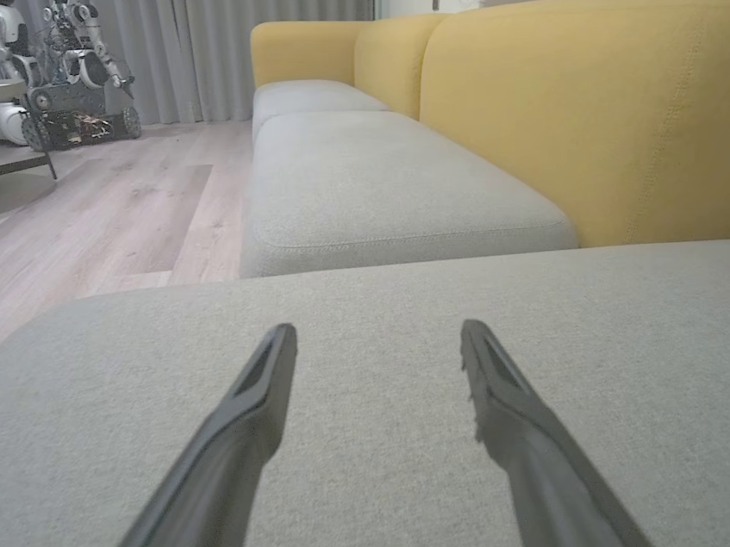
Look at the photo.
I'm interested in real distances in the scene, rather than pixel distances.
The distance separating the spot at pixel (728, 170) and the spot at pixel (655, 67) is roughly 19.9 centimetres.
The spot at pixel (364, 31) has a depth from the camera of 239.7 centimetres.
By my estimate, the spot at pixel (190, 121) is 345.8 centimetres from the camera.
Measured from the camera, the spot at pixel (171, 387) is 30.9 centimetres away.
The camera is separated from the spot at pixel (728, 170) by 62.6 centimetres.
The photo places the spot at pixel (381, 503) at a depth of 22.2 centimetres.
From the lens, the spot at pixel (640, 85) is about 62.1 centimetres away.
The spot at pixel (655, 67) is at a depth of 60.1 centimetres.
